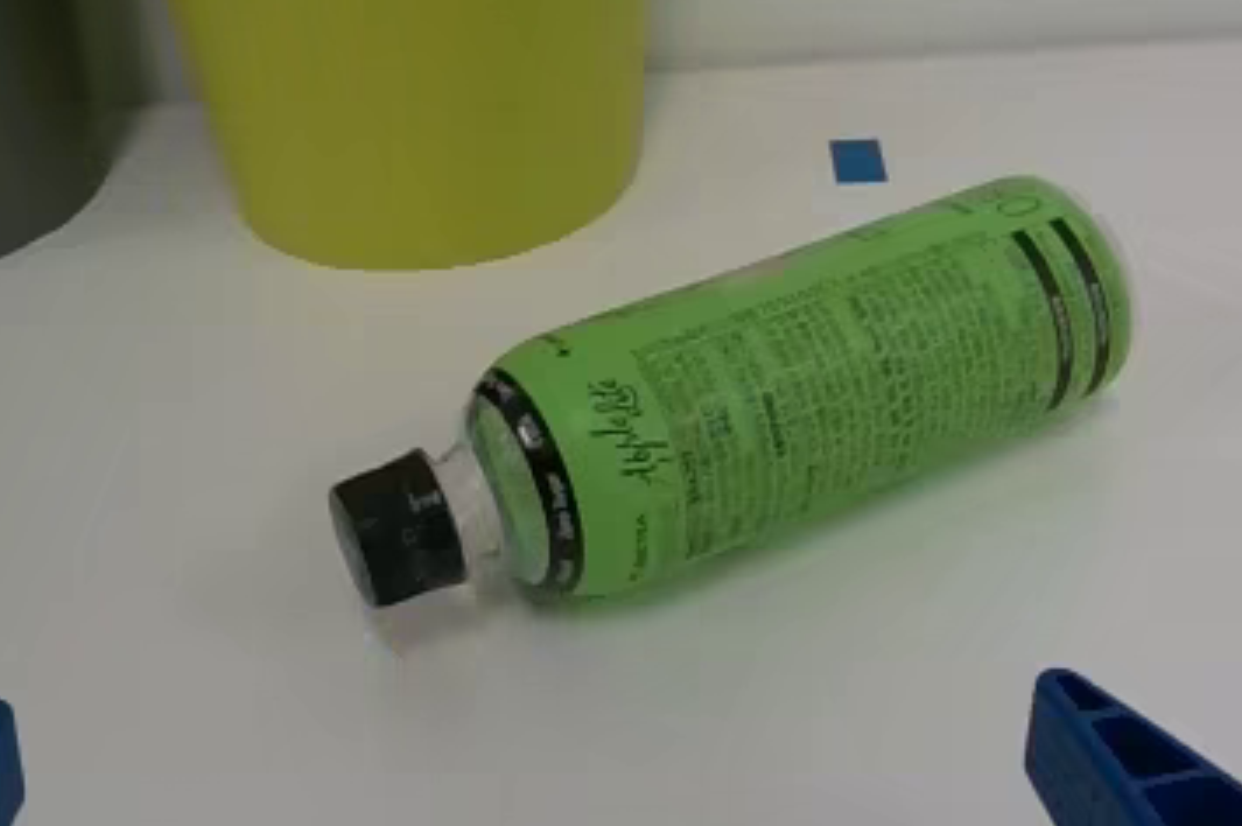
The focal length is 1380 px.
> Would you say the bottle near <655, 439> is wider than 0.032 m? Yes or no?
yes
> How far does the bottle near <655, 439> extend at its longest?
0.204 m
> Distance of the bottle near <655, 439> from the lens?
0.302 m
